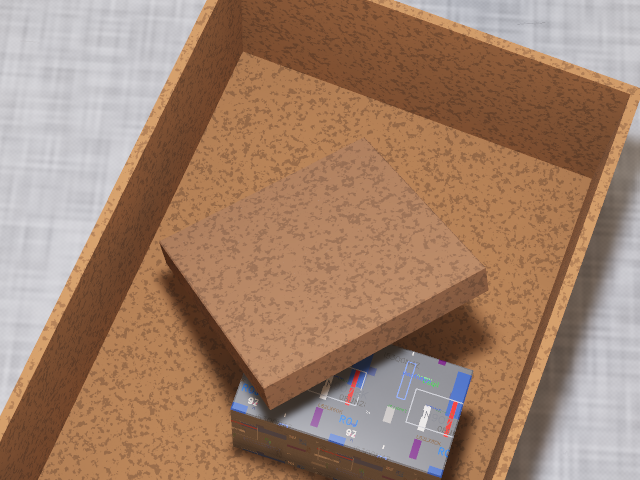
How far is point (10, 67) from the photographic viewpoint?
103.8 centimetres

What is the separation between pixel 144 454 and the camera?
935 mm

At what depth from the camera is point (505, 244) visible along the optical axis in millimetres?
996

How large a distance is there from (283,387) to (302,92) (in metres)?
0.270

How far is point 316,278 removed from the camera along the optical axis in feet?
2.855

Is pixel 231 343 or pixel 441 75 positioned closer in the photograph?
pixel 231 343

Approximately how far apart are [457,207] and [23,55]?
0.308 metres

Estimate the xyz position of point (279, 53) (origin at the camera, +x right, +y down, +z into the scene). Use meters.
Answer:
(-0.027, -0.124, 1.028)

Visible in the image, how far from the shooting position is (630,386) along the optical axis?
0.965 meters

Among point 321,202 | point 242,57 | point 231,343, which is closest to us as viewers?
point 231,343

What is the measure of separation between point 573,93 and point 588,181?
10.0 centimetres

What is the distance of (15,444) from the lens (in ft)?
2.782

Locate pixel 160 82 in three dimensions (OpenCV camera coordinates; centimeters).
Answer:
(-10.7, -10.5, 103.7)

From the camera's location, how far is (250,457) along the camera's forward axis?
0.937 metres

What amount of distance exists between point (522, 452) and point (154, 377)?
230mm

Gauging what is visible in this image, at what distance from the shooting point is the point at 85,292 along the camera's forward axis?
87.4cm

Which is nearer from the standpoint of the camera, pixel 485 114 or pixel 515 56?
pixel 515 56

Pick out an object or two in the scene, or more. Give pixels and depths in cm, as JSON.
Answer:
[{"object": "box", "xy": [361, 419], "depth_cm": 86.5}]
